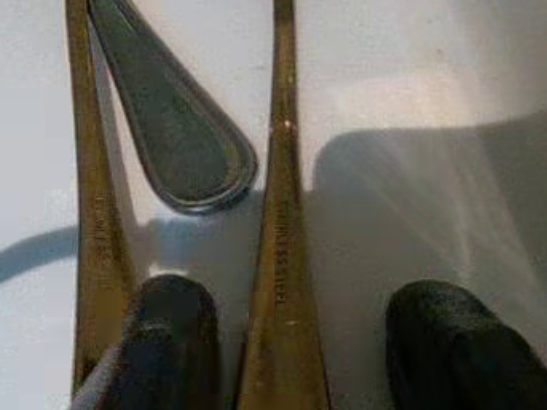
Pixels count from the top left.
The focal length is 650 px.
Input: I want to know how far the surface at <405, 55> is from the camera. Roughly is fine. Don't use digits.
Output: thirteen centimetres
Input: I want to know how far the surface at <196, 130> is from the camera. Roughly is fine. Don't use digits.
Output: thirteen centimetres
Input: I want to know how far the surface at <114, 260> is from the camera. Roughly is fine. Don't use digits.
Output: eleven centimetres
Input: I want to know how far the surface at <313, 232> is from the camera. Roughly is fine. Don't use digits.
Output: eleven centimetres
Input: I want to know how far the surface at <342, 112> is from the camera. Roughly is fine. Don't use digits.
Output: thirteen centimetres
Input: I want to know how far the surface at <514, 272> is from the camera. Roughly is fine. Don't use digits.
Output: eleven centimetres
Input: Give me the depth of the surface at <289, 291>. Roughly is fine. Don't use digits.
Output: eleven centimetres
